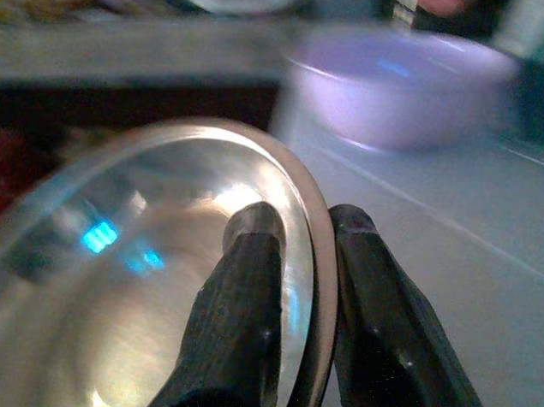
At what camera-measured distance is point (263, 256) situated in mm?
71

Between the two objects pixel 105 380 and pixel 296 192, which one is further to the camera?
pixel 105 380

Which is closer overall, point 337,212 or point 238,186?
point 337,212

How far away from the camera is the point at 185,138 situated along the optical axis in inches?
5.67

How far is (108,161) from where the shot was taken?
15.8 centimetres

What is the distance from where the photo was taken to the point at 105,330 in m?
0.142

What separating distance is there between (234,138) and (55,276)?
102 mm

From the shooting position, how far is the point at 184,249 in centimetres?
15.1

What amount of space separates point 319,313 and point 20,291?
13.8 centimetres

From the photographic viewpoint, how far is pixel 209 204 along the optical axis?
151 mm

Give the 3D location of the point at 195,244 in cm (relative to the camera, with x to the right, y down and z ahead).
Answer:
(-3.3, 1.8, 15.0)

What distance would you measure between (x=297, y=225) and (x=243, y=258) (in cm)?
2.9

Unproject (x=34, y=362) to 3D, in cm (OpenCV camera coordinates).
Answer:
(-9.2, 6.2, 13.7)

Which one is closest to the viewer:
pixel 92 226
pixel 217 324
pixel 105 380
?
pixel 217 324

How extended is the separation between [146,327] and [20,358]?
51 millimetres

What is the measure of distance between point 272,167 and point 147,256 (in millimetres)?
77

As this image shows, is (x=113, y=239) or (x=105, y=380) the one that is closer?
(x=105, y=380)

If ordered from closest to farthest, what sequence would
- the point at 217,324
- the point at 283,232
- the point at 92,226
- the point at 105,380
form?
the point at 217,324 → the point at 283,232 → the point at 105,380 → the point at 92,226

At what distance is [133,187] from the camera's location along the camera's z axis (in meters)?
0.158

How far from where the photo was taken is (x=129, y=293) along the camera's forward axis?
0.486 ft

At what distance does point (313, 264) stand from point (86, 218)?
12.1 cm

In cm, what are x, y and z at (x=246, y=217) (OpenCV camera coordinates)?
(-0.7, 0.4, 9.0)

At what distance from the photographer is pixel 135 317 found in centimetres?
14.0
